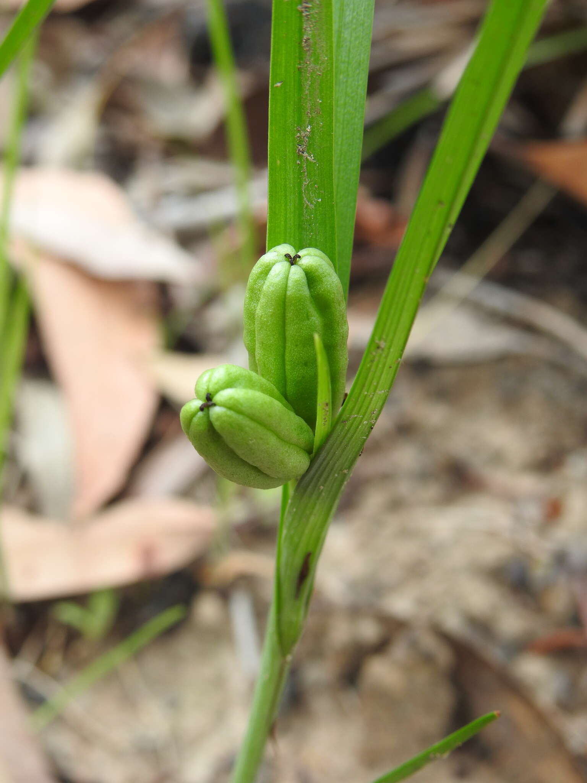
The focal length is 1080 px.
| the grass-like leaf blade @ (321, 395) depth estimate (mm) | 77 |
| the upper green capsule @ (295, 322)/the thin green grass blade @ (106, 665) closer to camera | upper green capsule |
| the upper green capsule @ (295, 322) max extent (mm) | 13 |
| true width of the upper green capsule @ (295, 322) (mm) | 7 |
